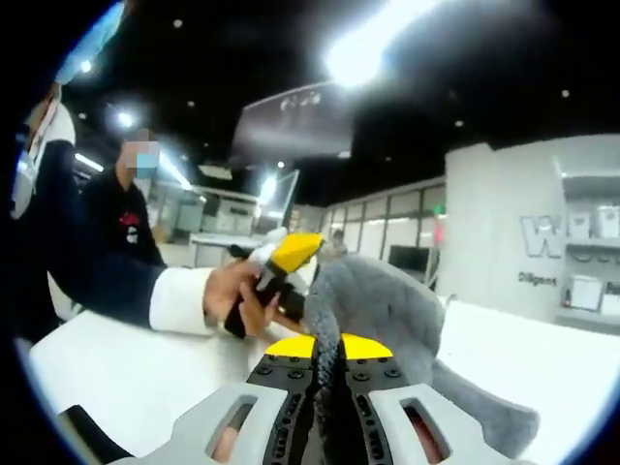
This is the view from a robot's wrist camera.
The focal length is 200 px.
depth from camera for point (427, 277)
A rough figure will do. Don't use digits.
two hundred forty-four centimetres
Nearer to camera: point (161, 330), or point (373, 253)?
point (161, 330)
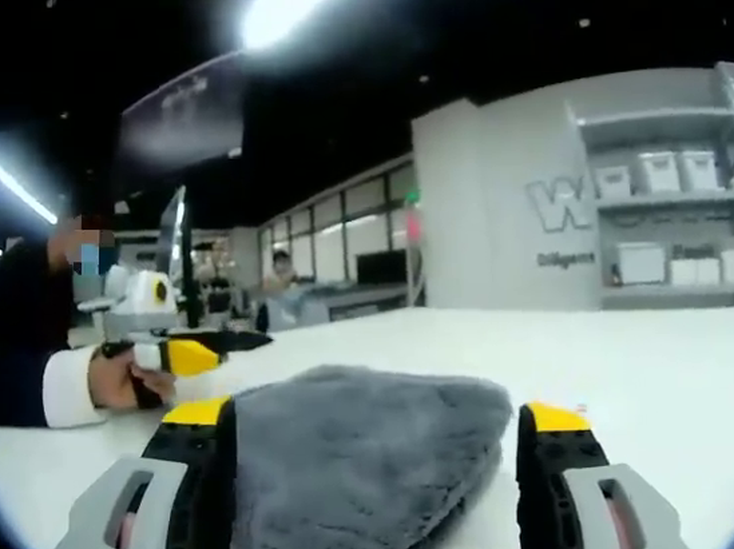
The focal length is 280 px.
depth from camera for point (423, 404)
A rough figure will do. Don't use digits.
sixteen centimetres
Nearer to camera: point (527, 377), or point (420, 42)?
point (527, 377)
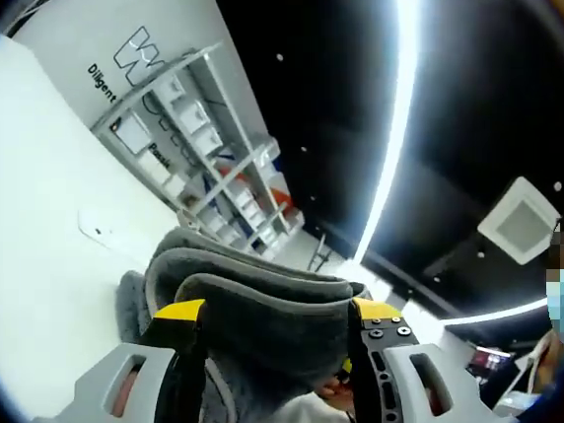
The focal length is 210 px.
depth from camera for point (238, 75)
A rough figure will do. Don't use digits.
two hundred fifty-two centimetres
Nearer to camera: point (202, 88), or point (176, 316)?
point (176, 316)
